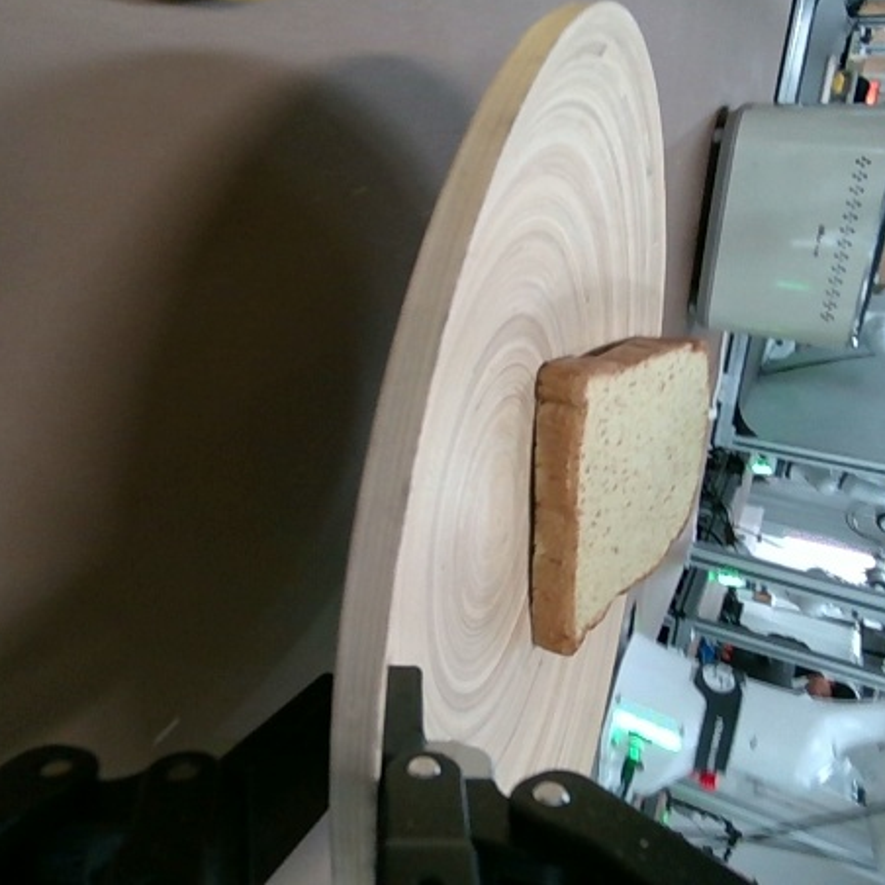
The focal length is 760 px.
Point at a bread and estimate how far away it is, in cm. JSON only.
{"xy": [625, 410], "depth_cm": 26.7}
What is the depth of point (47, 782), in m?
0.111
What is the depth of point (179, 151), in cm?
17.1
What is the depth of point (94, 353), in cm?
16.1
